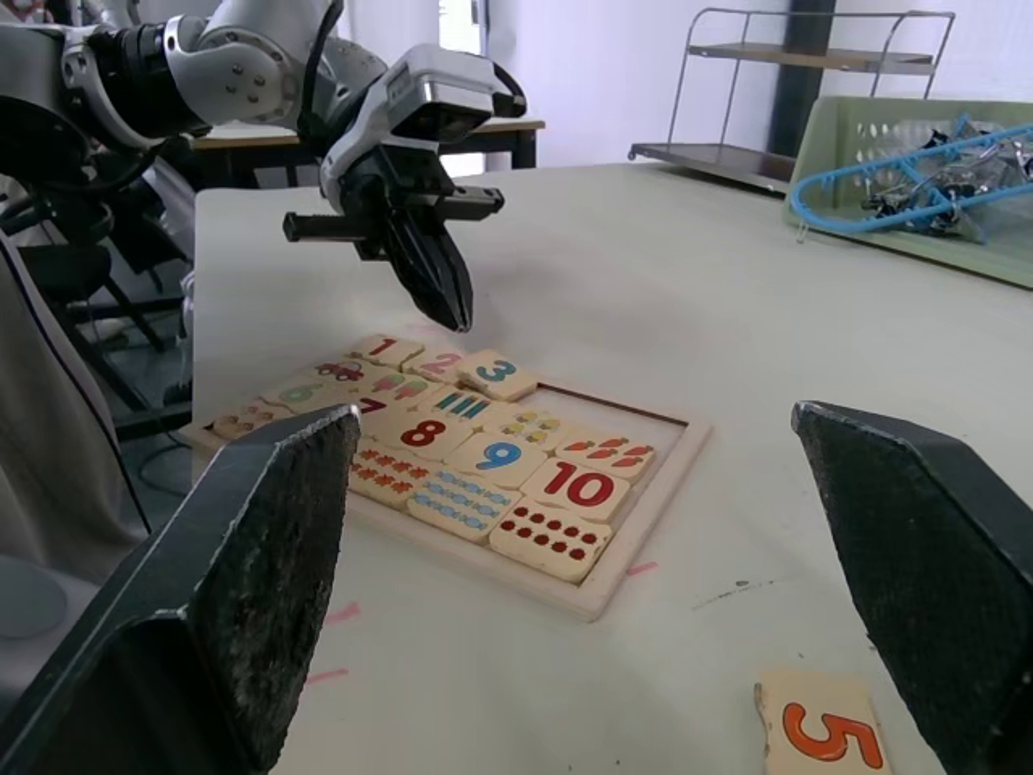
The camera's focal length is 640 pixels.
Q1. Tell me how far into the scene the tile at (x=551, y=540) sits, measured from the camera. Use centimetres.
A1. Approximately 20.9 cm

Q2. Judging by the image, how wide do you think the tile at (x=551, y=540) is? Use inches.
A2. Approximately 1.4 in

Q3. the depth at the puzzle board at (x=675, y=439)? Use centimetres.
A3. Approximately 27.0 cm

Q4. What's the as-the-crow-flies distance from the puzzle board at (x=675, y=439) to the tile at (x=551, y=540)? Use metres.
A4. Approximately 0.087 m

